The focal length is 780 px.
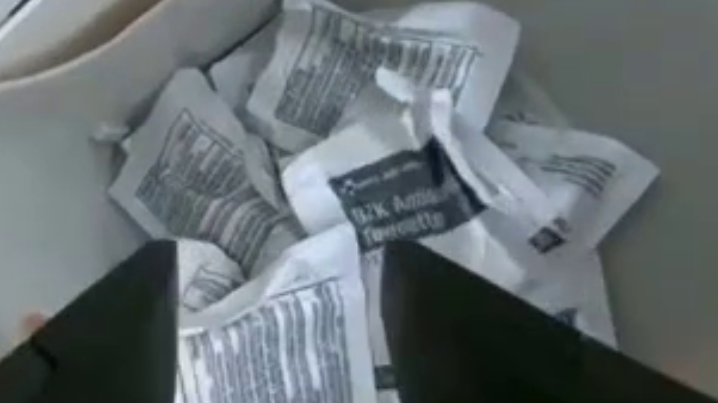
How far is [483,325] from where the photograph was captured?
0.082m

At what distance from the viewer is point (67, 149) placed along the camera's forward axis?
0.180m

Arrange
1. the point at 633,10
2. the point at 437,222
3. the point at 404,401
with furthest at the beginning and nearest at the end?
1. the point at 633,10
2. the point at 437,222
3. the point at 404,401

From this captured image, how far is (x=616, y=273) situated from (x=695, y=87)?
0.048 m

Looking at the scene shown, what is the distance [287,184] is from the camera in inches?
6.91

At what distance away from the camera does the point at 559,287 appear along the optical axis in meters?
0.191

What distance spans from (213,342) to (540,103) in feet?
0.311

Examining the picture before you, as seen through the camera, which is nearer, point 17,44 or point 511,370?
point 511,370

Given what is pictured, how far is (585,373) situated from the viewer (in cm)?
7.3

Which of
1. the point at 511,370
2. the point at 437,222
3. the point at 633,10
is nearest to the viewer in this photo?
the point at 511,370

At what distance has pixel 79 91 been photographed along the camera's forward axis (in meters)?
0.162

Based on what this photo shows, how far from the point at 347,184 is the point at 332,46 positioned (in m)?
0.035

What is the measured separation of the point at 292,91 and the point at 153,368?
0.117 metres

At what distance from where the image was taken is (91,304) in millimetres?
80

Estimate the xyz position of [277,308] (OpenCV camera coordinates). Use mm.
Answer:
(-19, 24, 180)

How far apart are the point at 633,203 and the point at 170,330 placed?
14.0 centimetres

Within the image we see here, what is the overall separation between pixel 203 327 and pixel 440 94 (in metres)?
0.074

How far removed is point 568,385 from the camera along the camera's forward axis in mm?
70

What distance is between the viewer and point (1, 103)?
14.2 centimetres

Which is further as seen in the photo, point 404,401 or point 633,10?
point 633,10

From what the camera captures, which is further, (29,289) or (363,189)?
(363,189)

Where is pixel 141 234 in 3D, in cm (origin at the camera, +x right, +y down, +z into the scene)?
(-5.9, 0.9, 20.6)

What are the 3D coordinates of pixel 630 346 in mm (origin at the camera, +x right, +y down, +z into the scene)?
(63, 34, 201)
